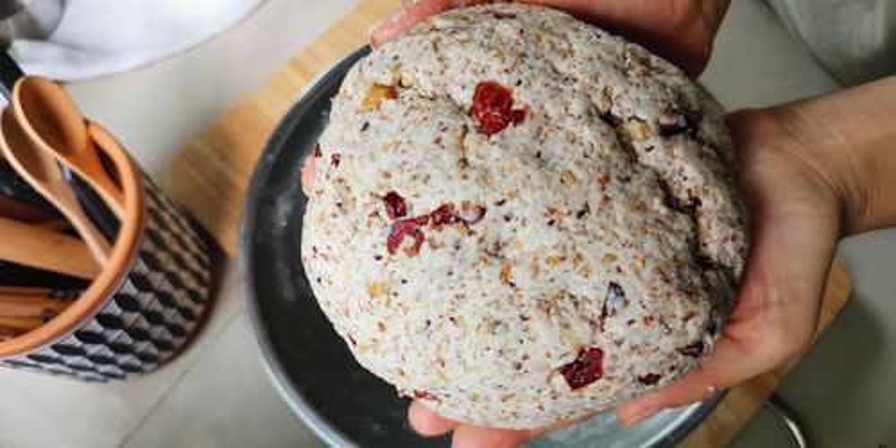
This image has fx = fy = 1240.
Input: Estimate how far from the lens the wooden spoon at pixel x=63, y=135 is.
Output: 0.806 meters
